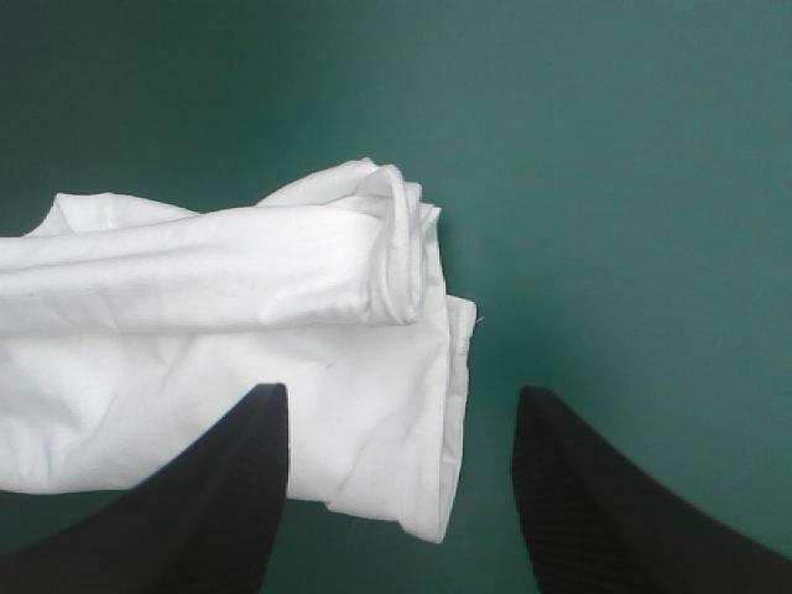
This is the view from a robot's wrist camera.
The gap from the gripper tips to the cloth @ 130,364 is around 226 millimetres.
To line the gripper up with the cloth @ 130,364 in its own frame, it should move 133 millimetres to the left and 79 millimetres down.
